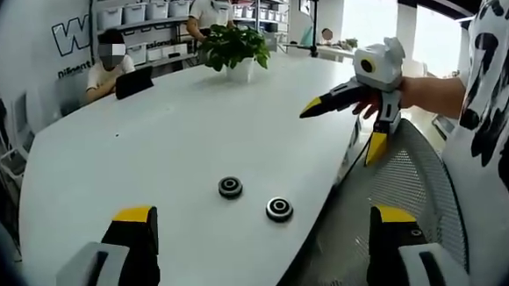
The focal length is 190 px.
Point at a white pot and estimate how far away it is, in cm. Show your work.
Position in the image: (242, 73)
Endpoints: (226, 70), (252, 70)
Span in pixels = 252 - 226 = 26 px
Real span ~ 13.3 cm
Distance from the camera = focal length * real span / span in pixels = 190 * 13.3 / 26 = 97.2 cm
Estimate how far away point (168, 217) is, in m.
0.255
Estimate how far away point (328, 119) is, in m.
0.593
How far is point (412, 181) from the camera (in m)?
0.175
